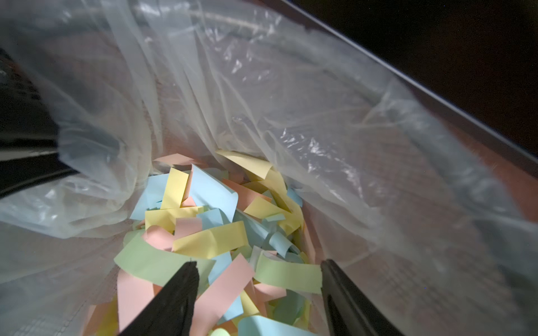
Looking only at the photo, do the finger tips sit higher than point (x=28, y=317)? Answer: yep
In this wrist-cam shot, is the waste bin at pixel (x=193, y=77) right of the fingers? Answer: nope
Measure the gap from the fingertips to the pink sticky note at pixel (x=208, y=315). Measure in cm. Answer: 5.6cm
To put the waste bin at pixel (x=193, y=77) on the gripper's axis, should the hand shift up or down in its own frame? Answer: up
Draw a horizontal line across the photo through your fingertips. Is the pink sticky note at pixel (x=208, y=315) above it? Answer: nope
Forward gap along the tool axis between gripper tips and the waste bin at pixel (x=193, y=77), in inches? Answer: 1.4in
